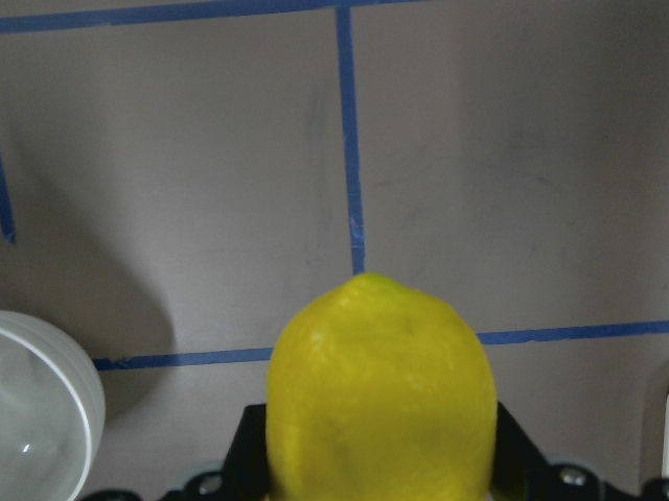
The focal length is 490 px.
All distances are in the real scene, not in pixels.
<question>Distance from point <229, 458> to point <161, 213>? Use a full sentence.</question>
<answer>Going straight from point <161, 213> to point <229, 458> covers 24.9 cm.</answer>
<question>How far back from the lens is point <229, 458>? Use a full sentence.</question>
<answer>From where the picture was taken, point <229, 458> is about 12.0 cm away.</answer>
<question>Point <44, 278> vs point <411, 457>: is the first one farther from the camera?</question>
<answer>Yes</answer>
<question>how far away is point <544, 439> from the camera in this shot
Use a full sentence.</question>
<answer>The distance from the camera to point <544, 439> is 38.0 cm.</answer>
